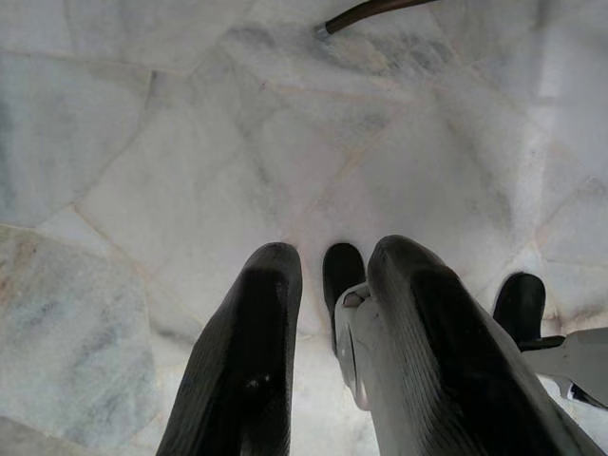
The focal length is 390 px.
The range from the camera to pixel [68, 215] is 67.9cm.
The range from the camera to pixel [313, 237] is 66.6cm.
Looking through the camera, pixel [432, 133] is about 66.6cm away.
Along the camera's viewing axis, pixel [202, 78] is 67.8cm out.
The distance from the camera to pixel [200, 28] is 68.1cm.
